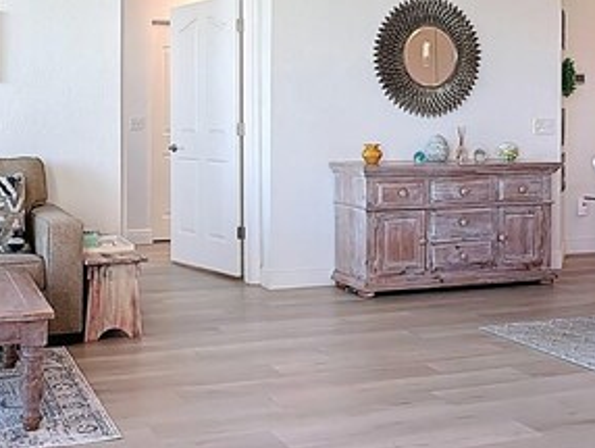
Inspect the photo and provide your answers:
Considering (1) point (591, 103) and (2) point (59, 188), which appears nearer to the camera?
(2) point (59, 188)

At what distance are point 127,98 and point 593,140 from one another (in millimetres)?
4261

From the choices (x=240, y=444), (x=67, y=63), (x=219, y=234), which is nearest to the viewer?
(x=240, y=444)

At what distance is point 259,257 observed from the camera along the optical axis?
6.03 m

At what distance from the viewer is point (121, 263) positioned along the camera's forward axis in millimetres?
4438

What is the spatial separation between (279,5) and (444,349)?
8.66ft

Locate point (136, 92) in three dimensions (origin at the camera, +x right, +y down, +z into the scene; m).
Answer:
(-1.54, -1.25, 7.53)

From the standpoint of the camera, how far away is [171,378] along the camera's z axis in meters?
3.88

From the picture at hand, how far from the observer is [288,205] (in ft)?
19.4

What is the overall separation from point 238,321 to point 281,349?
23.5 inches

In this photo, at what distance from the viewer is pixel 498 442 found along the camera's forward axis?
10.9 feet

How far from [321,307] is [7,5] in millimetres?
2811

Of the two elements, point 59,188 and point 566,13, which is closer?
point 59,188

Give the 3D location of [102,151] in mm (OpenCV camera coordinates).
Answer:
(-1299, -482, 5283)

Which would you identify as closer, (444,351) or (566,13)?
(444,351)

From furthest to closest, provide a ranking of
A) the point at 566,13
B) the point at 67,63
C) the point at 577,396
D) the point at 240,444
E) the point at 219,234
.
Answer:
the point at 566,13 > the point at 219,234 > the point at 67,63 > the point at 577,396 > the point at 240,444

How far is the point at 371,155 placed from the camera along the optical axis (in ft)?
19.2

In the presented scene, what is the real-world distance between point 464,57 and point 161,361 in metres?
3.59

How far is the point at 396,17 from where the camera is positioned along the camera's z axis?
240 inches

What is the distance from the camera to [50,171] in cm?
516

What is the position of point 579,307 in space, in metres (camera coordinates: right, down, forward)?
(1.81, 0.51, 5.68)

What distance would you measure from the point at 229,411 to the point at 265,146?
273 cm

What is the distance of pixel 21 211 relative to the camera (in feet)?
14.6
